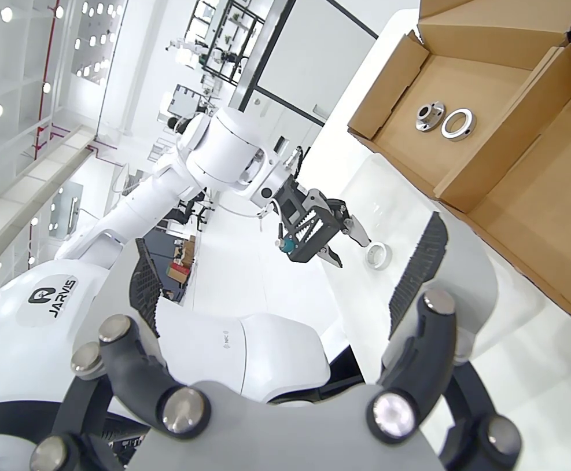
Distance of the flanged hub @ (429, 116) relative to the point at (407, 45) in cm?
17.4 cm
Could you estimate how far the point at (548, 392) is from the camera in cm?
25.3 cm
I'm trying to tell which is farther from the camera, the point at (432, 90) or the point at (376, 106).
the point at (376, 106)
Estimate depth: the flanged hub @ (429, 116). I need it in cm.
46.7 cm
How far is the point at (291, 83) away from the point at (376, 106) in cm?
52.0 cm
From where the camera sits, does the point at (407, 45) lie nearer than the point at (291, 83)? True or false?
true
